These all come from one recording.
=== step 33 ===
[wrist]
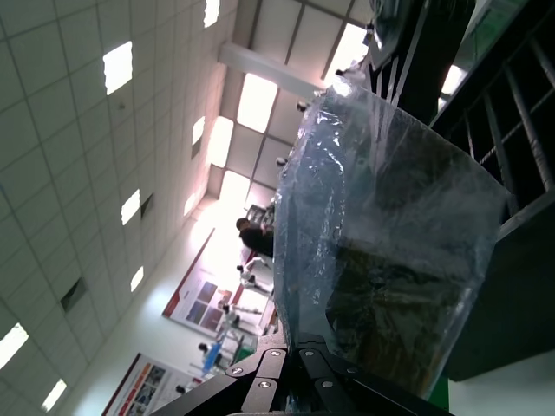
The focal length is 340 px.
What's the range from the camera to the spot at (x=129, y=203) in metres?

Approximately 6.13 m.

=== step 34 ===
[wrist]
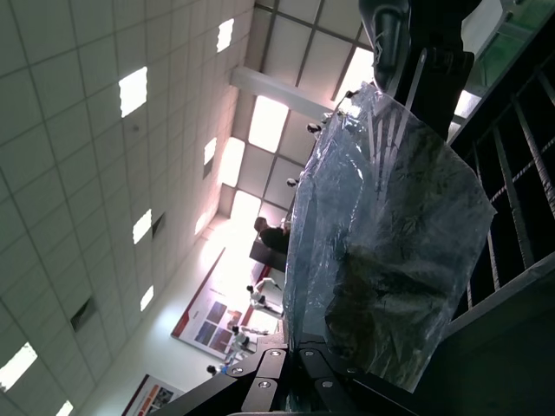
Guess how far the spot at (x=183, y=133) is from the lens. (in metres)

Its depth is about 6.39 m.

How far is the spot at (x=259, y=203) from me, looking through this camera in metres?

Close to 9.59 m.

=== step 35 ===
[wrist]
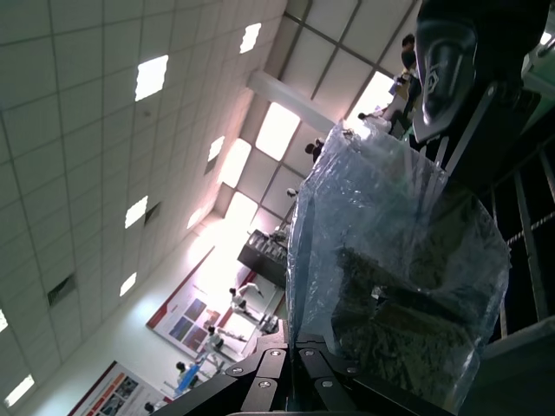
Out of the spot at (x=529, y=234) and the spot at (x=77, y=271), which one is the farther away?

The spot at (x=77, y=271) is farther.

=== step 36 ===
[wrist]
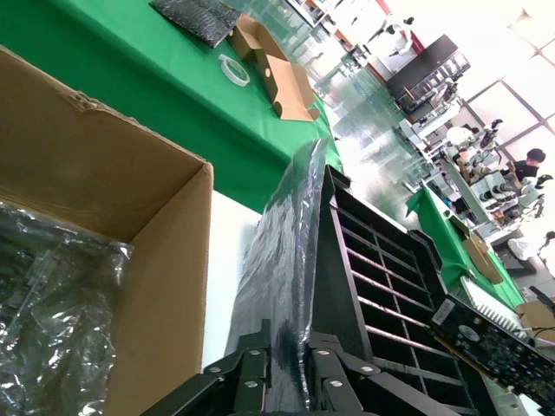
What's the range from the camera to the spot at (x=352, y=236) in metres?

It's about 0.52 m away.

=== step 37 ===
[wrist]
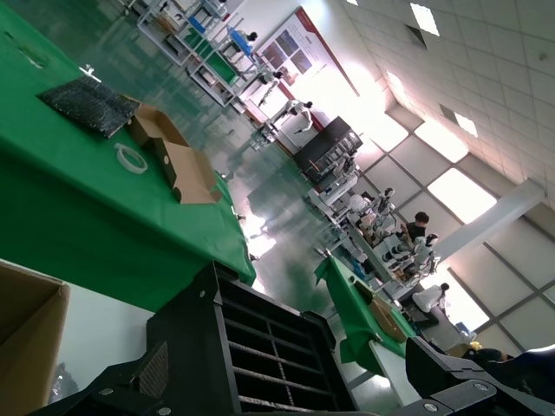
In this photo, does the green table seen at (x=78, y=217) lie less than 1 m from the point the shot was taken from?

Yes

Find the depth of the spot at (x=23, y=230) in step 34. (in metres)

Roughly 3.67 m.

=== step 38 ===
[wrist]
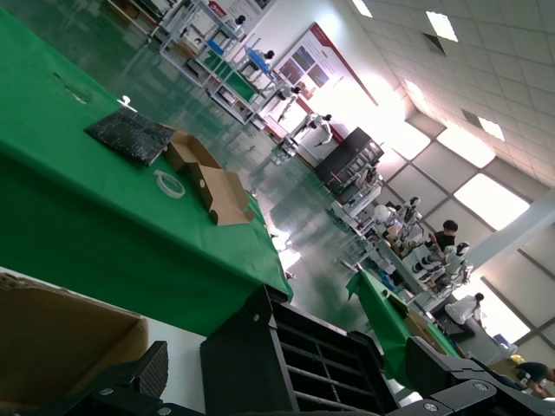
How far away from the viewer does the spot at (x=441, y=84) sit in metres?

It's about 7.14 m away.

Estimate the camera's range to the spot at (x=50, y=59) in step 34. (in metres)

Around 3.19 m.

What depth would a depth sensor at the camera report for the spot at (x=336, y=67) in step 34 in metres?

Approximately 7.61 m.

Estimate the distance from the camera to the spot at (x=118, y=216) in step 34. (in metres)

Roughly 5.37 m.

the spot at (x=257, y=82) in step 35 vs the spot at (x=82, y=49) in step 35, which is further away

It would be the spot at (x=257, y=82) in step 35.

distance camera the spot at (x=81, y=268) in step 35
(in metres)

Somewhere near 5.64 m.

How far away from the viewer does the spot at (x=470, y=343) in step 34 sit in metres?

The spot at (x=470, y=343) in step 34 sits about 0.31 m away.

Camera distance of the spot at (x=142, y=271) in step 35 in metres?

Depth: 8.13 m.

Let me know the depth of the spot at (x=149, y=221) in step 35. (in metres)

It's about 6.99 m away.

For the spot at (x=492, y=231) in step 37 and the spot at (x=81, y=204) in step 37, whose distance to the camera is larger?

That's the spot at (x=492, y=231) in step 37.

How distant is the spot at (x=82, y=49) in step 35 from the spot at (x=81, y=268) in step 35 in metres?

Roughly 3.69 m in a straight line.

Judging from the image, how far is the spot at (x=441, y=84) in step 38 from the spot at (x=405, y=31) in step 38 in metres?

Around 1.41 m.

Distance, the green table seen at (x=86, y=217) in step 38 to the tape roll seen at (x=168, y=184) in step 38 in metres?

About 0.28 m apart.

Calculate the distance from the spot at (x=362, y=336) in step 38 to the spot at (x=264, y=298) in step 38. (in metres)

About 0.30 m.

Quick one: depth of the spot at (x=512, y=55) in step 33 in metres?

It's about 0.44 m away.

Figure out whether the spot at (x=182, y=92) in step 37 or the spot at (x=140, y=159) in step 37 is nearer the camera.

It's the spot at (x=140, y=159) in step 37.

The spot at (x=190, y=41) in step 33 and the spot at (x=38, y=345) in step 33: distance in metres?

5.50 m or so.

